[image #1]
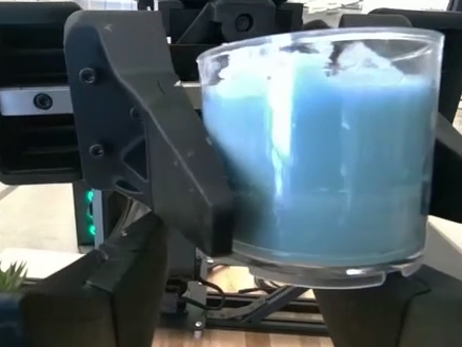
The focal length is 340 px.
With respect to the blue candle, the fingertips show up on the left side of the frame.
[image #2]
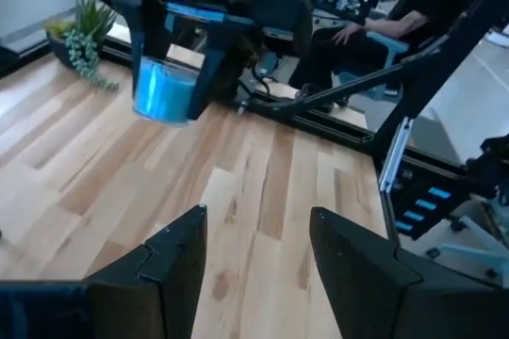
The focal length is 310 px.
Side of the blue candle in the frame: left.
